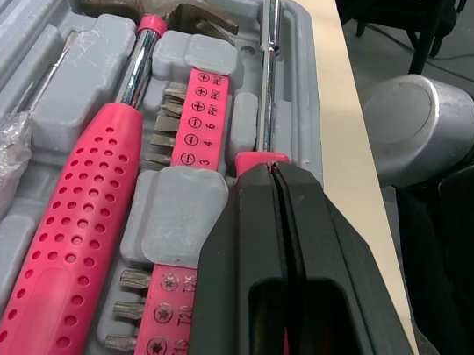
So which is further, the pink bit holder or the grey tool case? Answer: The grey tool case
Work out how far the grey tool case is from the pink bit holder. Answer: Approx. 59mm
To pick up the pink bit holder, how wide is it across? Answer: Approx. 16mm
